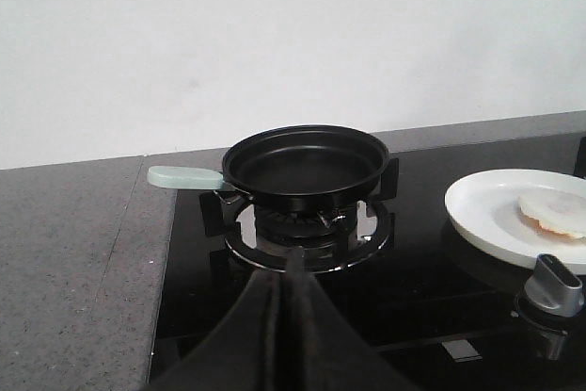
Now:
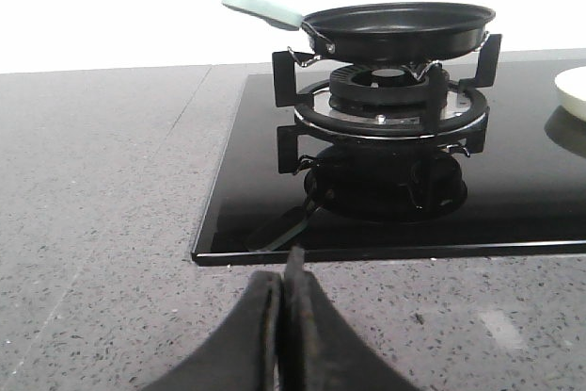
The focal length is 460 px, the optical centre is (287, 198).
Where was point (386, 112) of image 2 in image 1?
[304, 242]
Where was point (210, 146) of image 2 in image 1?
[146, 288]
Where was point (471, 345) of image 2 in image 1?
out of view
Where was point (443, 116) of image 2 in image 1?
[352, 242]
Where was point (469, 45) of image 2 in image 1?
[368, 190]
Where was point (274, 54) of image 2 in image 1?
[200, 197]
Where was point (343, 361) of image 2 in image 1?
on the gripper
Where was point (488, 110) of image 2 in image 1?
[392, 224]
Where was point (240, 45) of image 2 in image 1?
[169, 138]
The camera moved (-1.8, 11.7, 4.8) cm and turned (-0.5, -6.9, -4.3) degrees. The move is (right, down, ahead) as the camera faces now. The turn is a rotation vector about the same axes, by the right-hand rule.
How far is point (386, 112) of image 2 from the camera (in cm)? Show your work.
Match in image 1: (304, 242)
Lens distortion: small
Without the rotation = (304, 242) rotated by (0.5, 6.9, 4.3) degrees = (357, 242)
Parallax in y = 242 - 112 = 130 px
Pixels from centre = 242 - 198 = 44 px
Depth = (focal length × move down - pixels from centre × move ahead) / parallax = (460 × 11.7 - 44 × 4.8) / 130 = (5382 - 211.2) / 130 = 5170.8 / 130 = 39.8 cm
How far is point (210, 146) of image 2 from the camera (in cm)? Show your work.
Match in image 1: (146, 288)
Lens distortion: small
Without the rotation = (146, 288) rotated by (0.5, 6.9, 4.3) degrees = (199, 273)
Parallax in y = 273 - 146 = 127 px
Pixels from centre = 273 - 198 = 75 px
Depth = (focal length × move down - pixels from centre × move ahead) / parallax = (460 × 11.7 - 75 × 4.8) / 127 = (5382 - 360) / 127 = 5022 / 127 = 39.5 cm
